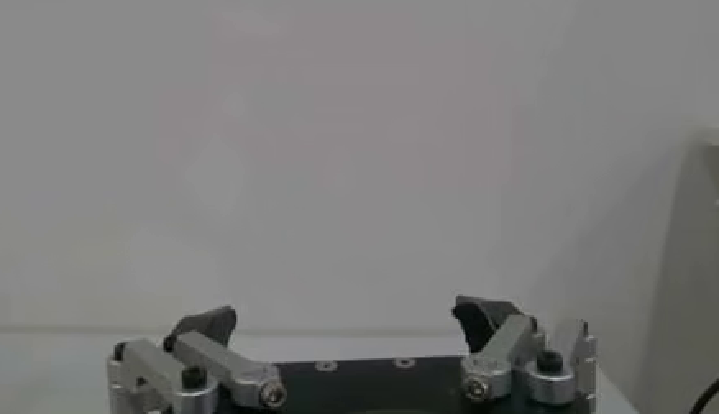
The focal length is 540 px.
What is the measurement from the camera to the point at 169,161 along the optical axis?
55.0cm

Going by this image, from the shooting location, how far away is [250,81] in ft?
1.752

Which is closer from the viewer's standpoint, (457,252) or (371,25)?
(371,25)

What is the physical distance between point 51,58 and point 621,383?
708 millimetres

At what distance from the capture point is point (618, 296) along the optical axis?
23.97 inches

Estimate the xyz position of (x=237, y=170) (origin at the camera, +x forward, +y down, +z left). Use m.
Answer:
(0.555, -0.039, 0.128)

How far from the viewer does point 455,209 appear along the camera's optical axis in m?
0.576

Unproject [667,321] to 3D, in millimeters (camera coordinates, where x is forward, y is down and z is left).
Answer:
(614, 123, -332)

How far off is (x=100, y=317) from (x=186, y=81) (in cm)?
28.3

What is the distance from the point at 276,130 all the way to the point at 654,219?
405mm

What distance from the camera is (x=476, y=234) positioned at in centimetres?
58.4

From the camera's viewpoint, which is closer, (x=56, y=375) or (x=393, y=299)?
(x=56, y=375)

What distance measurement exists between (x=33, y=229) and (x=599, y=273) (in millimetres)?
613

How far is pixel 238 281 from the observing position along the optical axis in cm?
58.5

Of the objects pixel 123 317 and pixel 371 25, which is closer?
pixel 371 25

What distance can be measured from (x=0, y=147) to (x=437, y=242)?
18.63 inches

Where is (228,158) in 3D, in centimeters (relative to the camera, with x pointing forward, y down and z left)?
(55.2, -5.0, 13.6)

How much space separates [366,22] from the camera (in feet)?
1.723

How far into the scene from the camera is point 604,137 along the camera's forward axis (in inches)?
22.24

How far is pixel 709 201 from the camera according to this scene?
57.3cm

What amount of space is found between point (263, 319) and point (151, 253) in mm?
141
